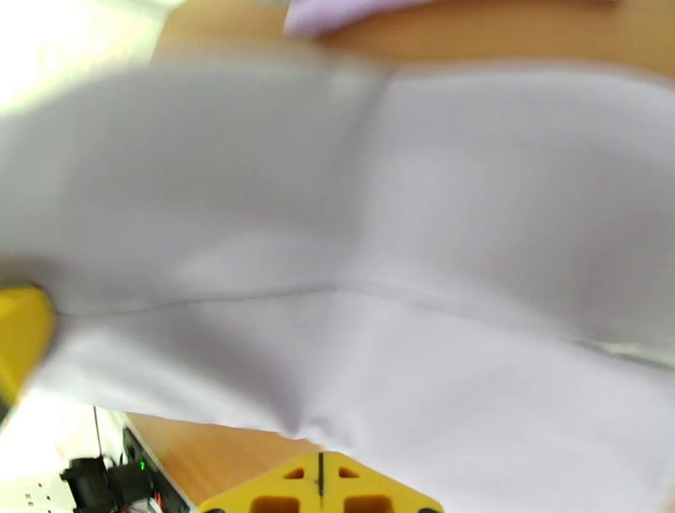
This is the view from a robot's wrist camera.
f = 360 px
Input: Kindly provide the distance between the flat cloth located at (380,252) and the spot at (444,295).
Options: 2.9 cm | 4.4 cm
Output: 4.4 cm
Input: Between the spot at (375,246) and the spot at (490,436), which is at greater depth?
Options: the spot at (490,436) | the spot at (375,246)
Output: the spot at (375,246)
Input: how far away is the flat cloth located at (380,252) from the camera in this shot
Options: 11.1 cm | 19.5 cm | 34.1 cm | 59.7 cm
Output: 19.5 cm
